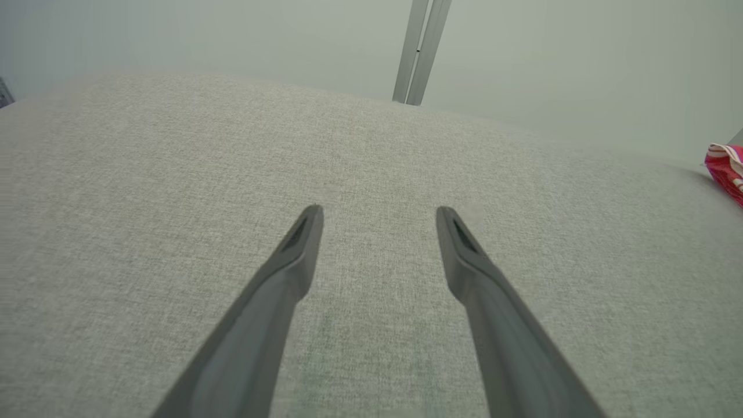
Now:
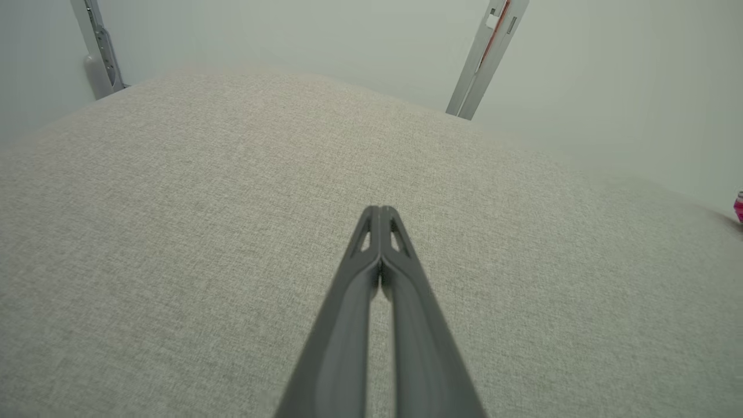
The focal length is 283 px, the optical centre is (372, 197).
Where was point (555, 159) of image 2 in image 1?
[509, 139]
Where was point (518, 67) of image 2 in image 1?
[461, 36]
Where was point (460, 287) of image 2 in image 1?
[386, 363]
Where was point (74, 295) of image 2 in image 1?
out of view
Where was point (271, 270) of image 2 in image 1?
[85, 402]
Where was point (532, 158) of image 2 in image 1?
[482, 142]
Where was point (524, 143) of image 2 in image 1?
[472, 124]
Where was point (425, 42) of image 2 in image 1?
[356, 20]
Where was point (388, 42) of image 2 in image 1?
[314, 25]
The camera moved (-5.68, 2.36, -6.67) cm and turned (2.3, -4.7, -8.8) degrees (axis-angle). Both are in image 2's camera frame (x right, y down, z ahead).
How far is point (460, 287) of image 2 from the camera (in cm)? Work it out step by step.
In image 1: (386, 363)
Lens distortion: small
Corrected for the turn = (386, 363) rotated by (-2.3, 4.7, 8.8) degrees = (383, 381)
Disparity in y = 381 - 287 = 94 px
Pixels from centre = 381 - 197 = 184 px
Depth = (focal length × move down - pixels from centre × move ahead) / disparity = (283 × 2.36 - 184 × (-6.67)) / 94 = (667.88 - (-1227.28)) / 94 = 1895.16 / 94 = 20.2 cm
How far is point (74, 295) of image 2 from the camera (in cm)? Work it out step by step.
In image 1: out of view, so can't triangulate
Depth by eye ≈ 14.6 cm
